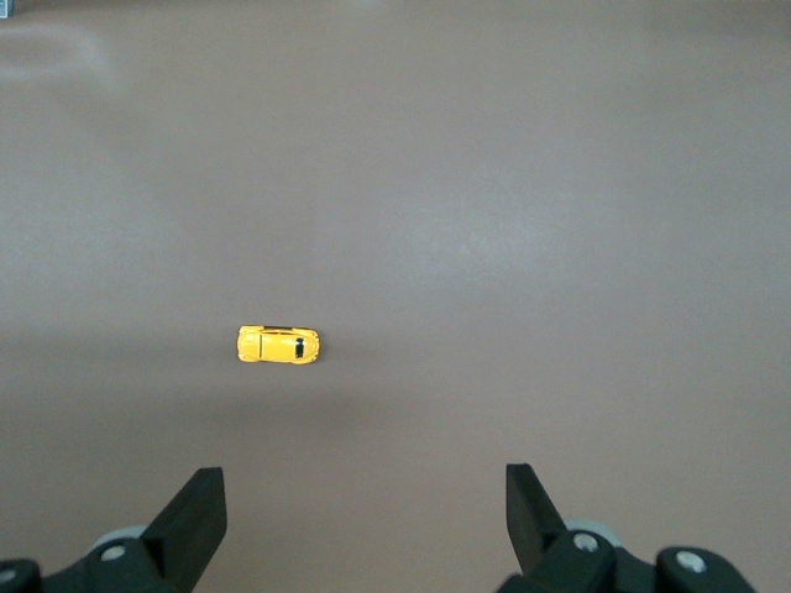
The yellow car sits 603 mm from the camera.
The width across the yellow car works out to 42 mm.
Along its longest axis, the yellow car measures 104 mm.
